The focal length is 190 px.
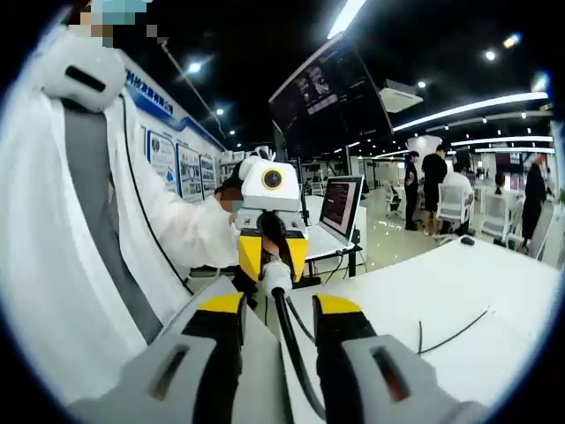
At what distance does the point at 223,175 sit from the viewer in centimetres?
434.5

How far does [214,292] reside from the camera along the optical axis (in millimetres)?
307

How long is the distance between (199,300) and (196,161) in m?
3.157

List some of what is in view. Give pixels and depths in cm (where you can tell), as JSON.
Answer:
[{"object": "laptop", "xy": [340, 206], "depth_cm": 69.8}, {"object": "cable", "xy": [289, 336]}, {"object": "gland", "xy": [274, 278], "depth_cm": 14.0}]

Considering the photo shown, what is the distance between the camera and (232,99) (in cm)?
288.1

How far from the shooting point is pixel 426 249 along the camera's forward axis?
2.070 metres

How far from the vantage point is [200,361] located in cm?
4.3

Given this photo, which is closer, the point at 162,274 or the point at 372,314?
the point at 162,274

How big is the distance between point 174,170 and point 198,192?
82.9cm

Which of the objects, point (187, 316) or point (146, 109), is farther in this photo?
point (146, 109)

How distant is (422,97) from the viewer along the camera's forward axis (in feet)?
6.723

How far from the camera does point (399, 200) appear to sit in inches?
145.13

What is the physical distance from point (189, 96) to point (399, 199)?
183.57 inches

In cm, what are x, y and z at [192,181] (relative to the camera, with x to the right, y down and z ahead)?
(-146.1, -50.2, 274.4)

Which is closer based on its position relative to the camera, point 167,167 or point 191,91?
point 167,167

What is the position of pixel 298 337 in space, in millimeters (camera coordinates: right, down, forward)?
(41, 324, 400)

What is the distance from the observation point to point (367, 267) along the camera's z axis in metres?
2.050

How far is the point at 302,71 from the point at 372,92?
0.993 feet
